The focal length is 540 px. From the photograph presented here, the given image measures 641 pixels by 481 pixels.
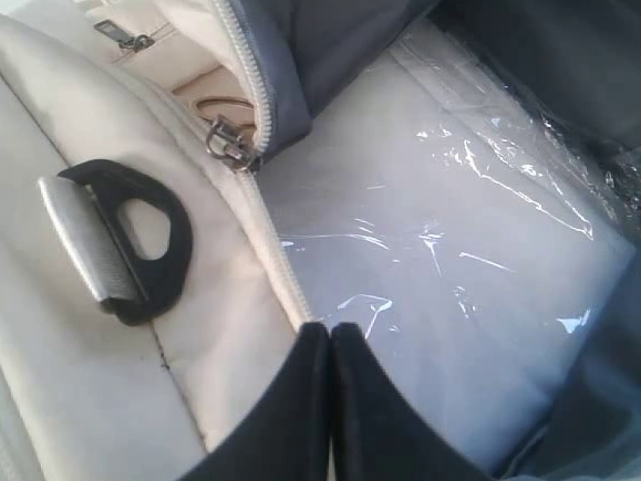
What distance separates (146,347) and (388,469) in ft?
0.349

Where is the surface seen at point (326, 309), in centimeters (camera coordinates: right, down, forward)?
(0.3, 3.2, 25.9)

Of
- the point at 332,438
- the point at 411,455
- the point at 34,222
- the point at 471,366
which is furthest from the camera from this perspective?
the point at 471,366

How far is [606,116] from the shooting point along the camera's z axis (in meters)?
0.319

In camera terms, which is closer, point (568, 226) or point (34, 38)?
point (34, 38)

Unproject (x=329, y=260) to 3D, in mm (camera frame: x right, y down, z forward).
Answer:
(4, 10, 271)

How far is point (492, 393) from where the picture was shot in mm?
253

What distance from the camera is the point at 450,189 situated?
0.296 m

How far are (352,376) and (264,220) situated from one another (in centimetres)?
9.0

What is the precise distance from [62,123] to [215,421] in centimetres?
10.7

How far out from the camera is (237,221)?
18.2 centimetres

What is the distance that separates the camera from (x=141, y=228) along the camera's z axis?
16.9cm

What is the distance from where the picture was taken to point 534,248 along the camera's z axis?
283mm

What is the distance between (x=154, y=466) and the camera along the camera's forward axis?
136 millimetres

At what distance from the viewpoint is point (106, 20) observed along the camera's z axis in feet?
1.074

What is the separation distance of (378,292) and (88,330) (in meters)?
0.147

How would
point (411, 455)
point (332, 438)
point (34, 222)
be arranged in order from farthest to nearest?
point (34, 222) → point (332, 438) → point (411, 455)

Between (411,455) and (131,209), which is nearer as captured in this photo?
(411,455)

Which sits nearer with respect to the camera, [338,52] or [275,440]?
[275,440]

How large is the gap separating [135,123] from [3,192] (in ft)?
0.156

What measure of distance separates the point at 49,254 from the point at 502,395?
19.9 cm

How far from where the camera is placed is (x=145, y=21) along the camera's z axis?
1.062 feet

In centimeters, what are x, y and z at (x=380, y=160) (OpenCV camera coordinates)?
(3.3, -4.4, 29.9)
